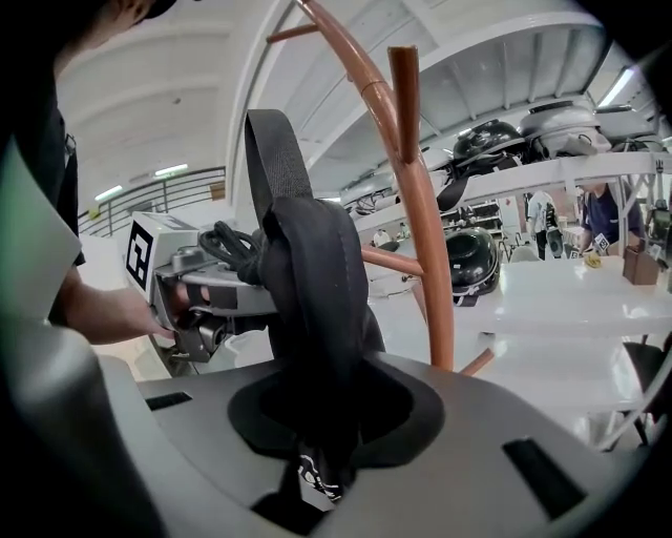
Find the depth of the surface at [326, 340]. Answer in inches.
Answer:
3.3 in
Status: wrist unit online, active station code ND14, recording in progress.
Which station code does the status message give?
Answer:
Station code ND14
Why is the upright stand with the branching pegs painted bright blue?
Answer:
It isn't blue; it's copper-brown.
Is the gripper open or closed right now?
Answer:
The gripper looks closed on the black fabric item.
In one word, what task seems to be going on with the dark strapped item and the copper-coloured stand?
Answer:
Hanging
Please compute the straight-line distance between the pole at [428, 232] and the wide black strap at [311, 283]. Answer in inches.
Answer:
5.1 in
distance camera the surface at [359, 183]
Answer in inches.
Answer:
33.3 in
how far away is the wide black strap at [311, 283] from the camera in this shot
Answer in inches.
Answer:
3.1 in
